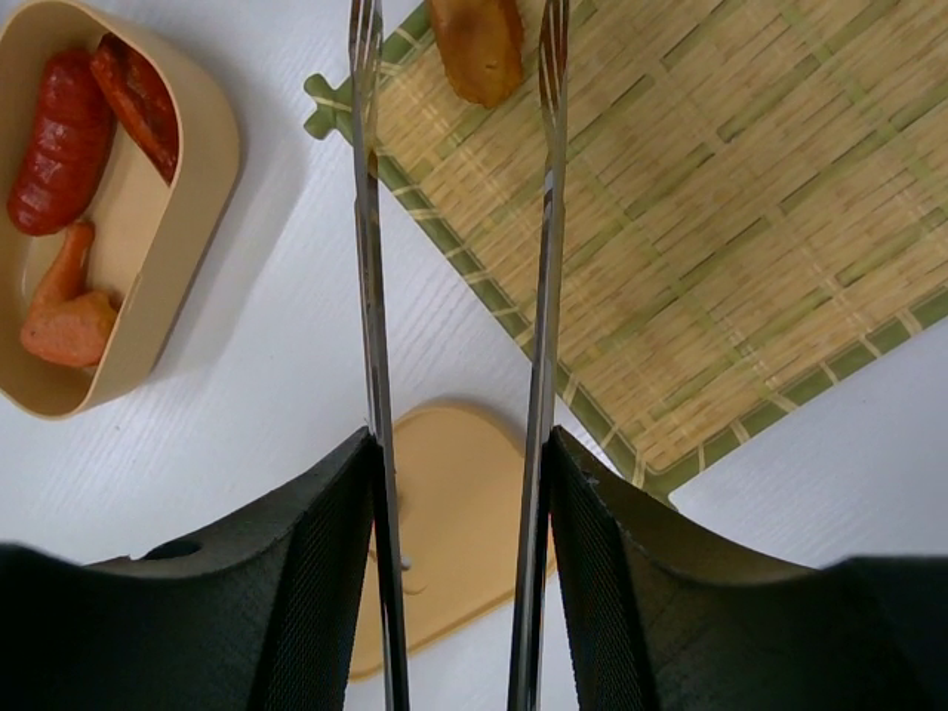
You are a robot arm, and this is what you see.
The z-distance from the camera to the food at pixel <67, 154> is 26 cm.
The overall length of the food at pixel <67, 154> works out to 9 cm.
